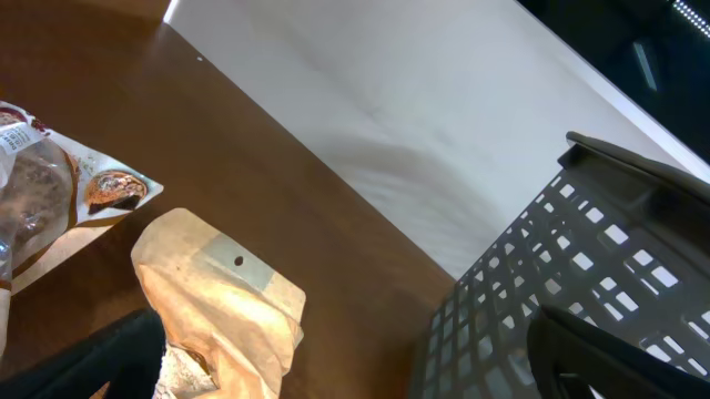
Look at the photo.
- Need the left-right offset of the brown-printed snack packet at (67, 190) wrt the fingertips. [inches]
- 7.0 inches left.
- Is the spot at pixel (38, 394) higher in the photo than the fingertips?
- No.
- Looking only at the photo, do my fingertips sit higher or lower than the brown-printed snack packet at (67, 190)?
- Lower.
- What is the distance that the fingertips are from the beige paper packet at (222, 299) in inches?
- 7.3 inches.
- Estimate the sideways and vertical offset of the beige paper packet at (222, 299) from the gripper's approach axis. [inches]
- 3.7 inches left, then 4.0 inches down.
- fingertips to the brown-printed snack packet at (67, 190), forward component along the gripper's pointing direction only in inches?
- 5.1 inches.
